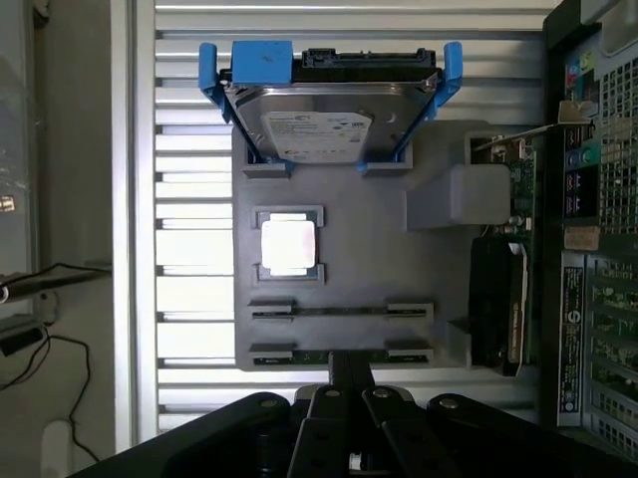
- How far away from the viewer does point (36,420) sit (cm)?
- 118.7 cm
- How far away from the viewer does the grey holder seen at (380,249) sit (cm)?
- 32.5 cm
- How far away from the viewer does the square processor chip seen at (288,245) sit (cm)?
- 31.2 cm
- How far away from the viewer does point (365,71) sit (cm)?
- 17.6 cm
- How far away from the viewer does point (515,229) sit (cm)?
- 26.1 cm
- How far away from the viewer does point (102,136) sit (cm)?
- 113.1 cm
